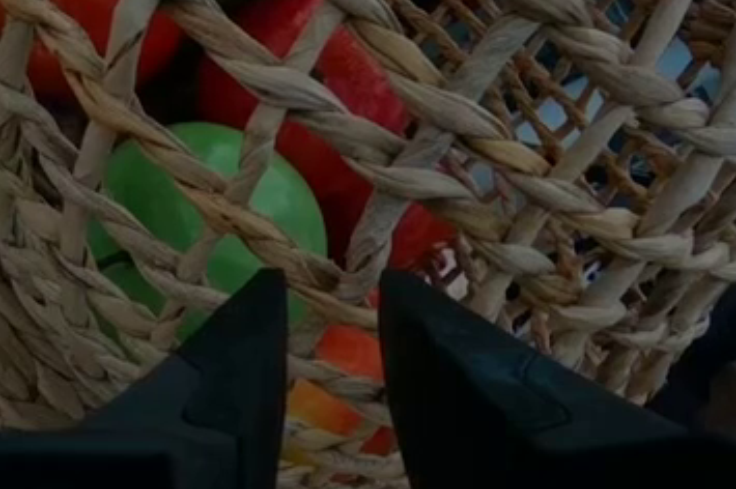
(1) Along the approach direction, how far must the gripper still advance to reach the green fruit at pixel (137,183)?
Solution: 1.7 in
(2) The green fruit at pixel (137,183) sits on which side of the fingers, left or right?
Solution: left
